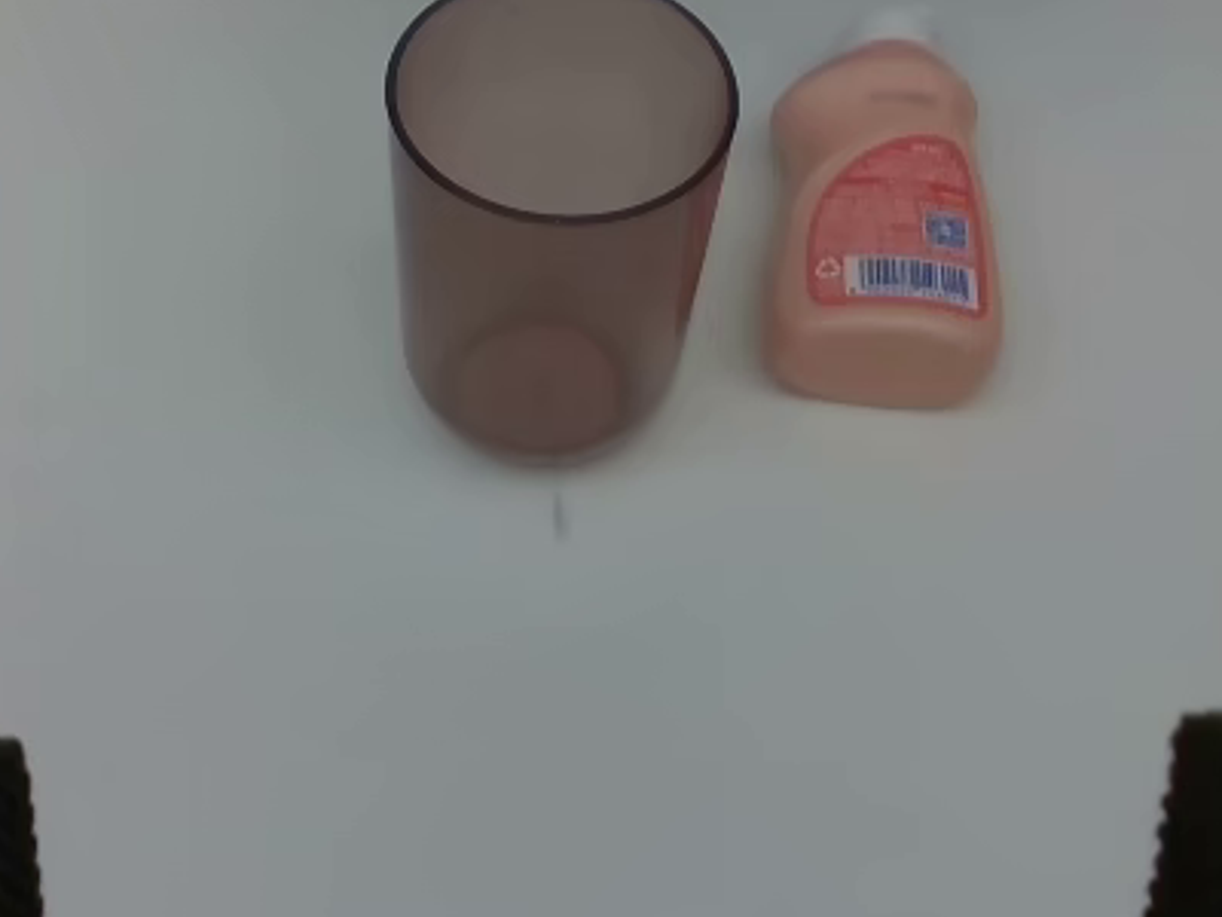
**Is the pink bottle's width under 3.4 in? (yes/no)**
yes

